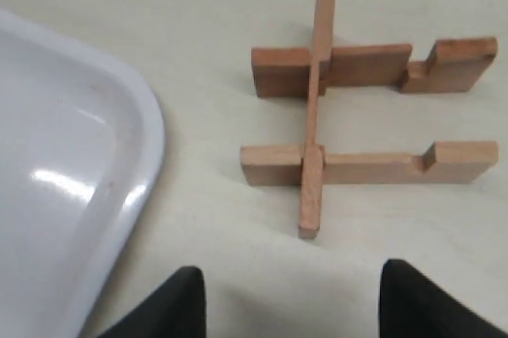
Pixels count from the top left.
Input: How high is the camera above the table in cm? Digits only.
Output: 16.0
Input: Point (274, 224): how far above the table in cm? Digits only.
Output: 0.0
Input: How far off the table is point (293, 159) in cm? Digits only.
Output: 2.4
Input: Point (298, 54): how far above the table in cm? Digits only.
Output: 2.4
